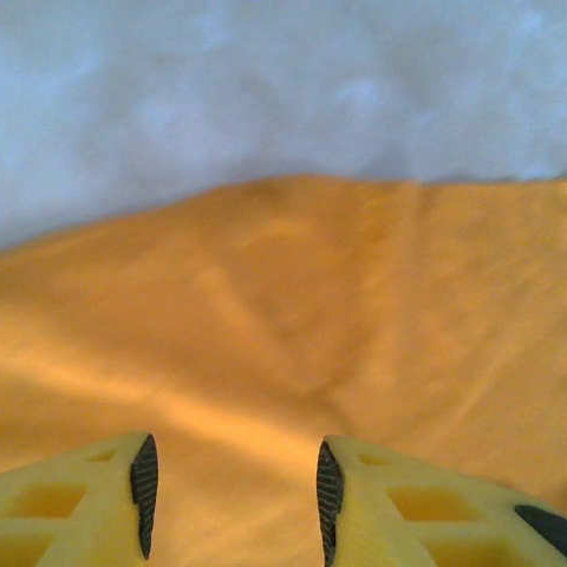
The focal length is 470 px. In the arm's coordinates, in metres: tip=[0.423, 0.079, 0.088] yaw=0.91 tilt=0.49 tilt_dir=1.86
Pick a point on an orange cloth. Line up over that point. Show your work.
Orange cloth: pixel (277, 295)
Spot straight below the gripper: (175, 371)
Gap right in the image ≈ 0.038 m
Gap up in the image ≈ 0.026 m
Image right, in the arm's axes = (cos(yaw), sin(yaw)) = (cos(0.91), sin(0.91)) = (0.614, 0.790)
Image up, in the arm's axes = (-sin(yaw), cos(yaw)) = (-0.790, 0.614)
Move = gap right × image right + gap up × image up = 0.038 × (0.614, 0.790) + 0.026 × (-0.790, 0.614) = (0.003, 0.046) m
Target = tip + move = (0.423, 0.079) + (0.003, 0.046) = (0.426, 0.125) m
Length of the move = √(0.003² + 0.046²) = 0.046 m
Lined up to begin with (within 0.02 m)? 0.046 ≥ 0.02, so no
